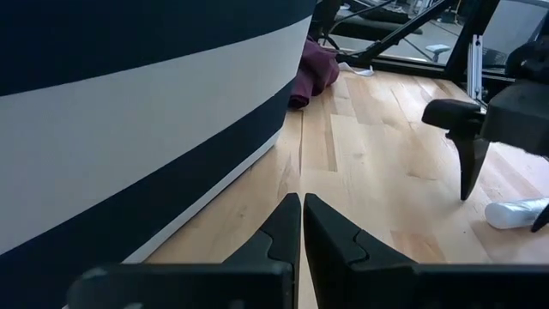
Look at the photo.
[request] Gripper-to-white bottle at [509, 215] alignment offset, please. A rough figure will do.
[reply] 9 inches right / 4 inches down
